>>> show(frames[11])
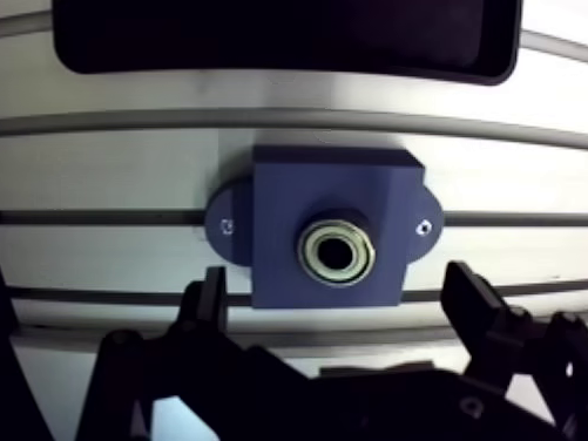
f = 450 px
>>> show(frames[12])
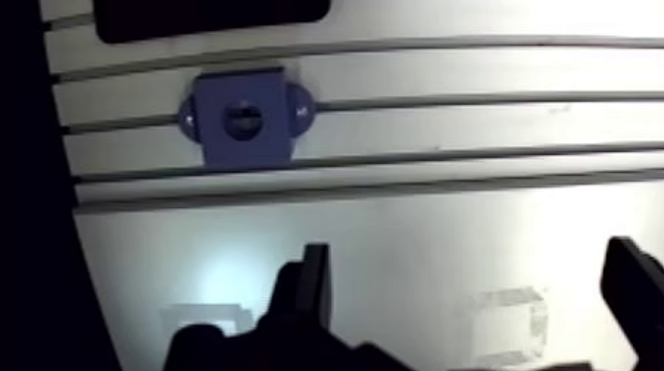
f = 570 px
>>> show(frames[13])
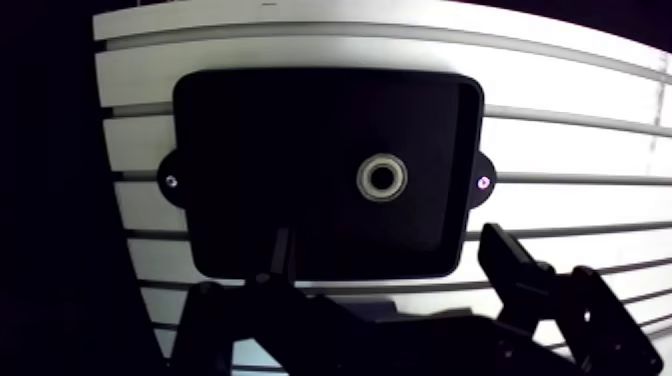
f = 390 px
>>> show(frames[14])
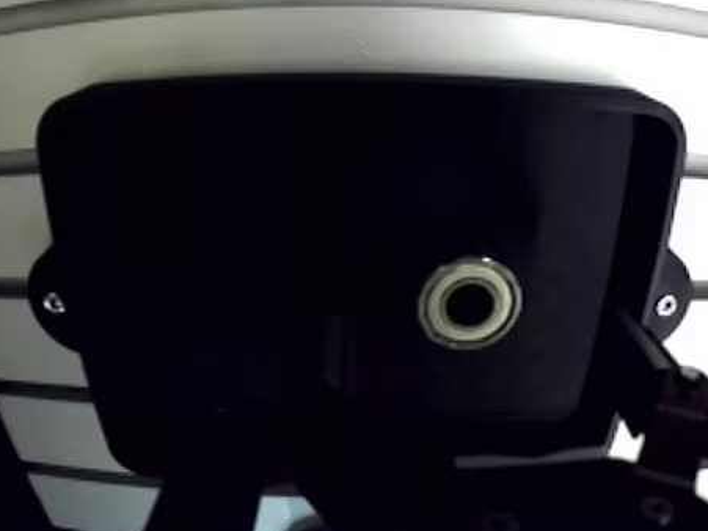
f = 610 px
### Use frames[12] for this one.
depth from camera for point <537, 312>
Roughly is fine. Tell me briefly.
Around 538 mm.

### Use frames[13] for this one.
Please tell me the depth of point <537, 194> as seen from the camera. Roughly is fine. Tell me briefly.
Approximately 274 mm.

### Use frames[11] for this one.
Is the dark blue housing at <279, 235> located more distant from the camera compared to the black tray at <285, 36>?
yes

